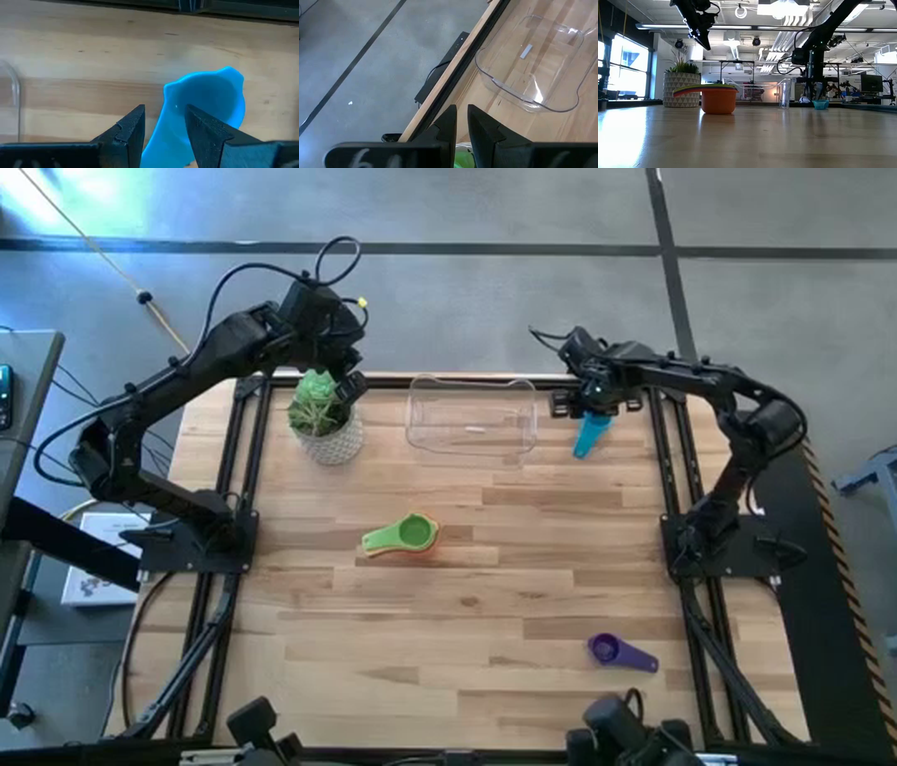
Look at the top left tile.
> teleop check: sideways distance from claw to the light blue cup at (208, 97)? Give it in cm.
3.4cm to the right, more or less.
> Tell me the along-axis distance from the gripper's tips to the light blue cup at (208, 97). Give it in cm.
1.4cm forward.
